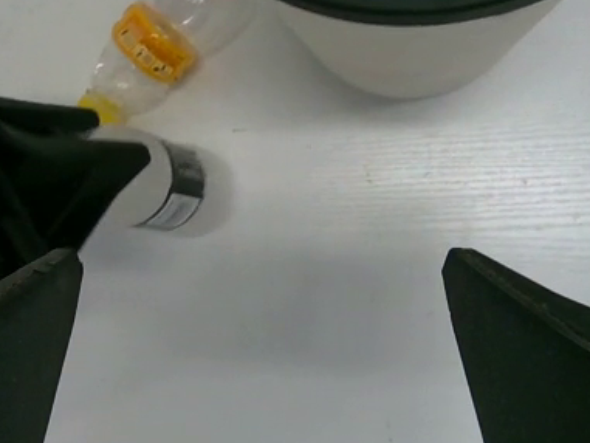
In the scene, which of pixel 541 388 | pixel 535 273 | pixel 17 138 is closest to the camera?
pixel 541 388

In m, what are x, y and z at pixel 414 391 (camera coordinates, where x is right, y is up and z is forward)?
(0.078, -0.110, 0.413)

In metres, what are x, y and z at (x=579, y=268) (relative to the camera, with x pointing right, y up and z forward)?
(0.180, -0.029, 0.395)

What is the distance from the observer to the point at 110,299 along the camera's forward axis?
0.449 metres

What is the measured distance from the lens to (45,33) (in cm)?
45.6

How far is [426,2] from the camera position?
16.9 centimetres

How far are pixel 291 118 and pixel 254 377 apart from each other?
0.182m

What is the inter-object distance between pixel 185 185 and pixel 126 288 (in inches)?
4.67

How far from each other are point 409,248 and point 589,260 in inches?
4.38

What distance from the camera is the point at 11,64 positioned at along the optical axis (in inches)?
18.14

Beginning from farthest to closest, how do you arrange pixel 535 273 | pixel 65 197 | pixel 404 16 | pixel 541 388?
pixel 535 273 > pixel 65 197 > pixel 404 16 > pixel 541 388

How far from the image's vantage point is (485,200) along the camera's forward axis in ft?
1.325

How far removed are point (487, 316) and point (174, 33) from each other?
1.103 ft

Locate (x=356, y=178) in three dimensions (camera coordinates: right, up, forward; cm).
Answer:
(4.2, 3.0, 41.7)

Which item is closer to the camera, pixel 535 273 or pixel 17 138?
pixel 17 138

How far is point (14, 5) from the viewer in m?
0.460

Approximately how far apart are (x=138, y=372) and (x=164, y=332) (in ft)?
0.118

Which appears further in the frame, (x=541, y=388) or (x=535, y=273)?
(x=535, y=273)

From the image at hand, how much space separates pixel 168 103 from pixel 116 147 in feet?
0.465

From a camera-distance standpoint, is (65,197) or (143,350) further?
(143,350)

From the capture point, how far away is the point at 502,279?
120 mm

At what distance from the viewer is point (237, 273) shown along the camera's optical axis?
1.419 ft

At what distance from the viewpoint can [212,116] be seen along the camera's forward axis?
17.09 inches
